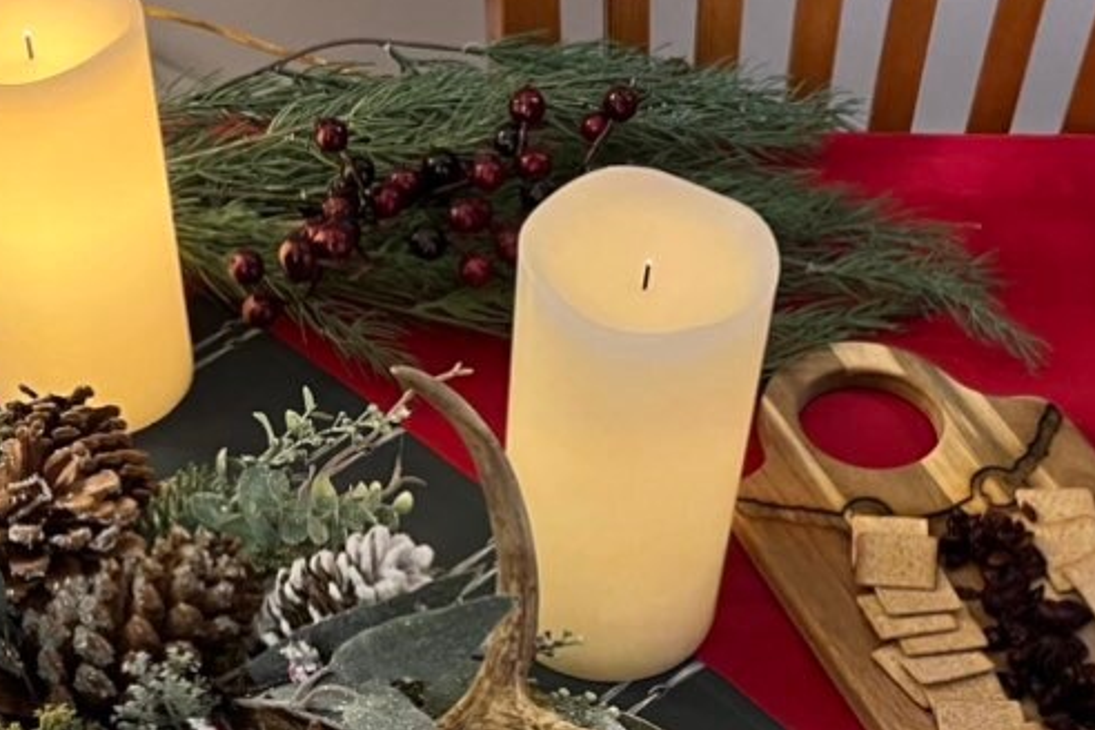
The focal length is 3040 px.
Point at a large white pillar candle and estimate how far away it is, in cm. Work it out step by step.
Position in the image: (637, 408)
Edge pixels: (619, 675), (650, 172)
Span in pixels = √((650 - 619)² + (675 - 172)²) = 504 px
Physical span ≈ 18.9 cm
Distance = focal length × physical span / span in pixels = 3040 × 18.9 / 504 = 114.0 cm
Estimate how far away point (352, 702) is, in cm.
102.7
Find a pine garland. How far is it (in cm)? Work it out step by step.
Position in the image: (466, 105)
Edge pixels: (172, 152), (993, 272)
Span in pixels = √((993 - 172)² + (272 - 152)²) = 830 px
Physical span ≈ 37.6 cm
Distance = focal length × physical span / span in pixels = 3040 × 37.6 / 830 = 137.7 cm
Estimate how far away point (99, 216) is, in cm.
124.5
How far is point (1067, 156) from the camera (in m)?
1.399
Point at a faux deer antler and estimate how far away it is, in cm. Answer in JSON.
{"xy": [515, 630], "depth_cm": 100.7}
